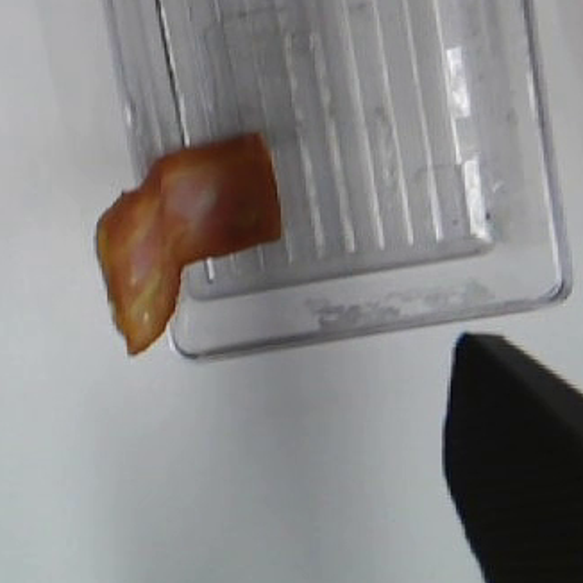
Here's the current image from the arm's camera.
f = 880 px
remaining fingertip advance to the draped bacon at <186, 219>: 7.7 inches.
